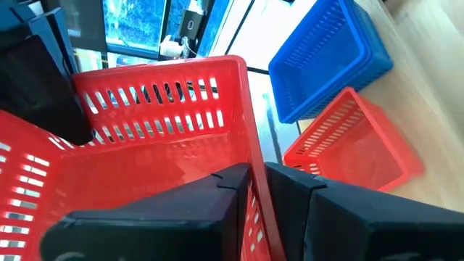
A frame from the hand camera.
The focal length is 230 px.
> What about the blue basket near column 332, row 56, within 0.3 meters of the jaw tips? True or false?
False.
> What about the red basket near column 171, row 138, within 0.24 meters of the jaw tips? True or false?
True.
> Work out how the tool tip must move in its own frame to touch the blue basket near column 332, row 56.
Right by 0.167 meters, then up by 0.041 meters, then forward by 0.347 meters.
